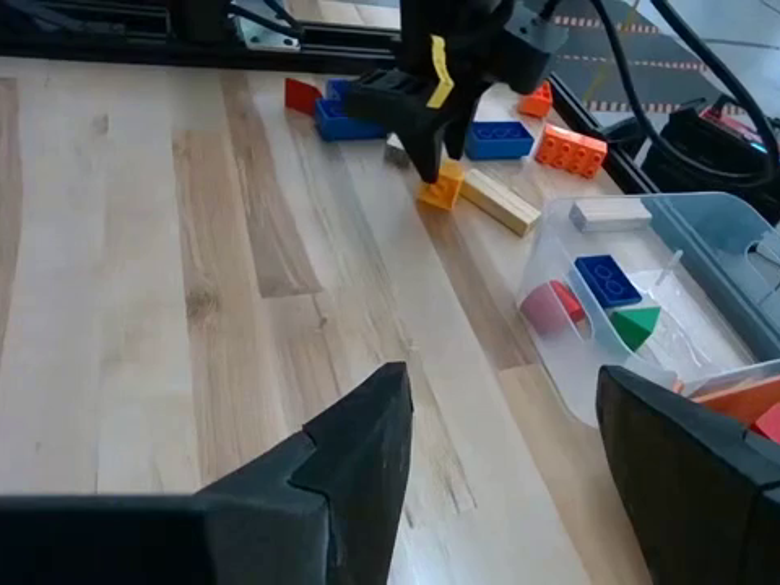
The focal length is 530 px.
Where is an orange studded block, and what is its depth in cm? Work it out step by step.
Position in the image: (439, 194)
Edges: (434, 205), (451, 160)
Size in pixels = √((451 − 434)² + (205 − 160)²) = 48 px
Actual size ≈ 4.0 cm
Distance = focal length × actual size / size in pixels = 530 × 4.0 / 48 = 44.2 cm
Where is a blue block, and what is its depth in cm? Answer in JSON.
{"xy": [616, 293], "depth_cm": 39.1}
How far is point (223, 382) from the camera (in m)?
0.293
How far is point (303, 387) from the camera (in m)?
0.303
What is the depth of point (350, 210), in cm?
41.3
